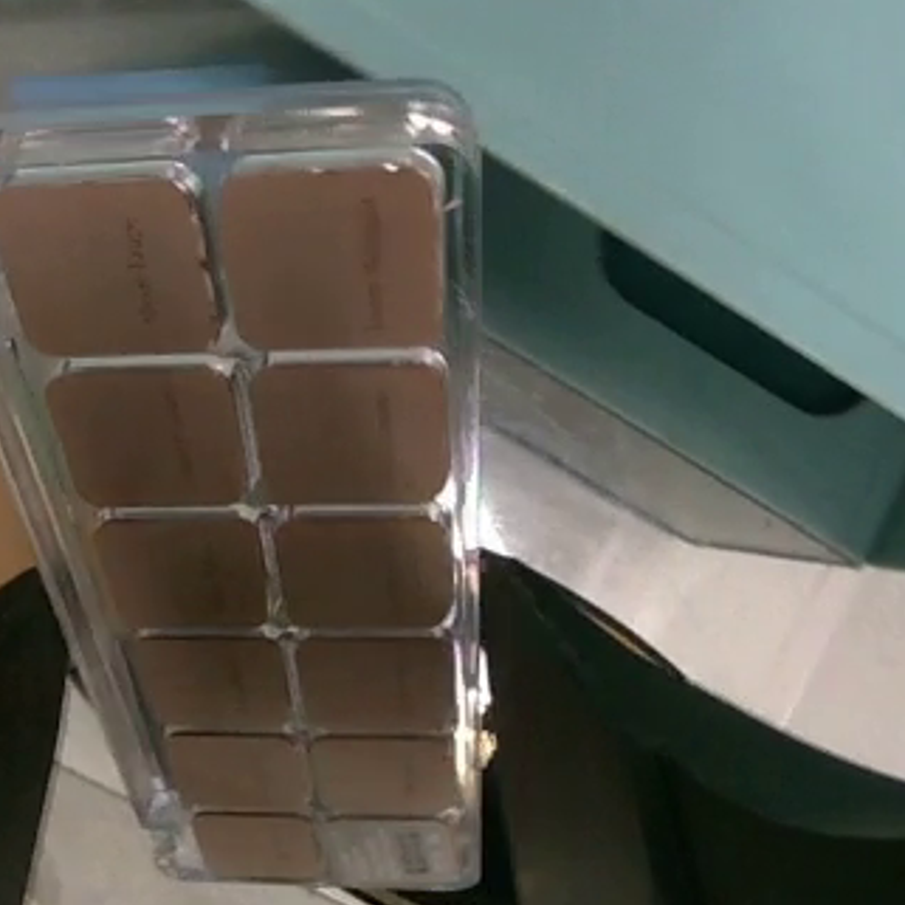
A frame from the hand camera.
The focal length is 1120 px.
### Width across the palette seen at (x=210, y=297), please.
about 4.9 centimetres

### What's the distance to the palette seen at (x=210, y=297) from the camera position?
about 10.2 centimetres

